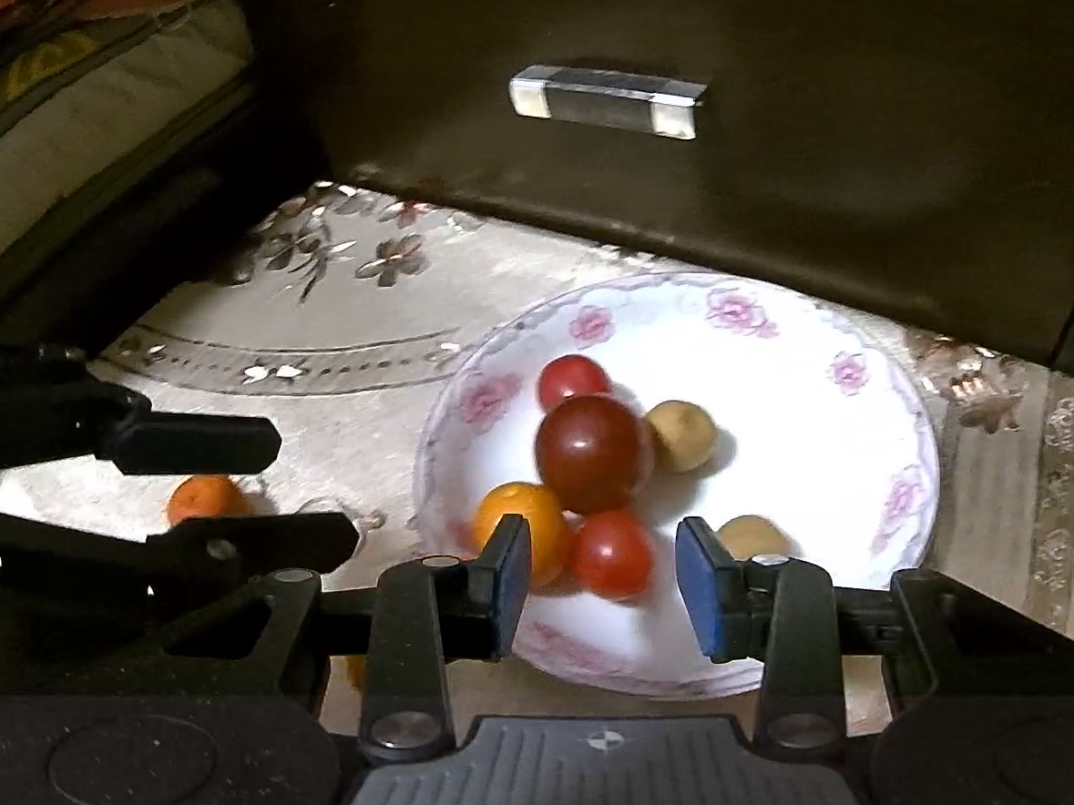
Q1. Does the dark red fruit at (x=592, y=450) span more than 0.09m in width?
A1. No.

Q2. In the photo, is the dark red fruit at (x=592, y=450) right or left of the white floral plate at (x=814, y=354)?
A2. Left.

